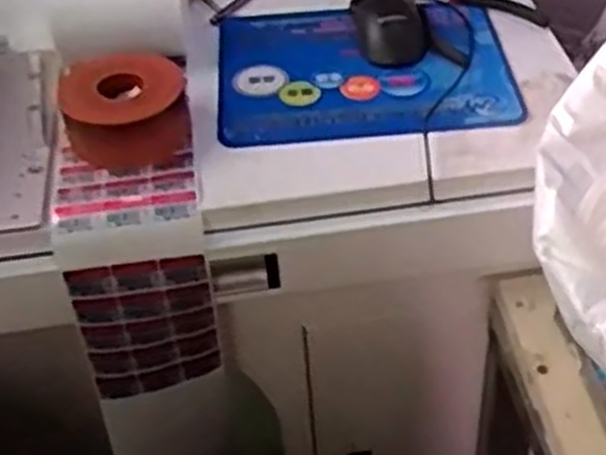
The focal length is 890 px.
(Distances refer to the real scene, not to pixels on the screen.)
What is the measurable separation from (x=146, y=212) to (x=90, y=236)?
0.153ft

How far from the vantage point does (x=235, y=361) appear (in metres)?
0.787

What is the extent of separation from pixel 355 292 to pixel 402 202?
0.302ft

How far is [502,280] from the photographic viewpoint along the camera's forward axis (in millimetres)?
766

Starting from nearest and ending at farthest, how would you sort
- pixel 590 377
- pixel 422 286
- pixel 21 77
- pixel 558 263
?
pixel 558 263 < pixel 590 377 < pixel 422 286 < pixel 21 77

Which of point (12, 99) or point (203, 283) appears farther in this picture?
point (12, 99)

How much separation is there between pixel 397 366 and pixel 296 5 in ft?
1.244

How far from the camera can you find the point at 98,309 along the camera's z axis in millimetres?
711

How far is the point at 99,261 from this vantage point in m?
0.692

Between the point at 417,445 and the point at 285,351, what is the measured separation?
21.4cm

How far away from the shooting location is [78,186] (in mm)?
720

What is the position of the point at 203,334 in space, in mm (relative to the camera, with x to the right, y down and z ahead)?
(-82, 89, 745)

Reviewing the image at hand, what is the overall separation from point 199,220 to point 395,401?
0.307 meters

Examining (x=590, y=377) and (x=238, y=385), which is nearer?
(x=590, y=377)

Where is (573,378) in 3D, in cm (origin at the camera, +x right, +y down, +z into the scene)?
(20.6, 11.6, 66.9)

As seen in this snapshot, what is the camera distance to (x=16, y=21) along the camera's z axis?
98.2 cm

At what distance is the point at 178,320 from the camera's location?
0.726m

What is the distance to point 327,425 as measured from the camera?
89.7cm

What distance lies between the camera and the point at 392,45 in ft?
2.642

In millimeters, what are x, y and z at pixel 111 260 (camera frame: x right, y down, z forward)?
(-145, 25, 690)

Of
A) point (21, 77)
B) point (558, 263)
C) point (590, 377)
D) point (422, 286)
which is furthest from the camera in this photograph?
point (21, 77)

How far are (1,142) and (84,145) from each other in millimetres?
71

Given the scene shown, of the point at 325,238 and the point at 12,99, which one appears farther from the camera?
the point at 12,99
